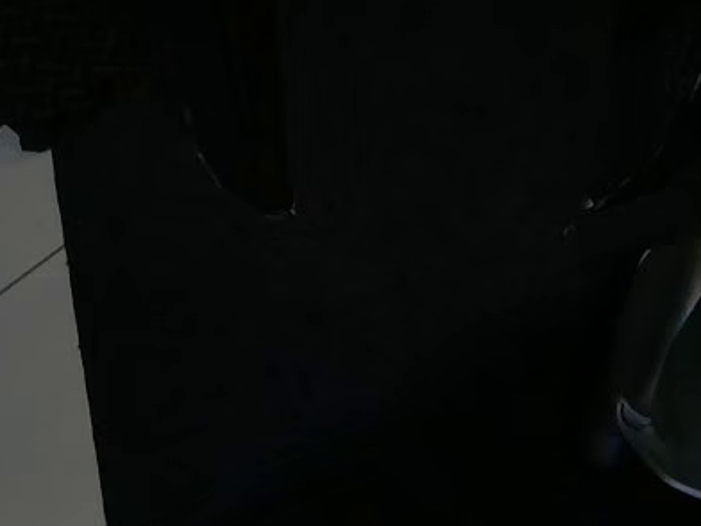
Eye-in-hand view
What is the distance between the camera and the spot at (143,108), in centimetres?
70.4 cm.

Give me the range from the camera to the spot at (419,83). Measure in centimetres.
65.6 cm.

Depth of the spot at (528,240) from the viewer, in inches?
23.5 in.

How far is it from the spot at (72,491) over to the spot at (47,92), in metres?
0.370 m.

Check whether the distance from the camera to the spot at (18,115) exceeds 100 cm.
No.

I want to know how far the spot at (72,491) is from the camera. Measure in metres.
0.625 m.

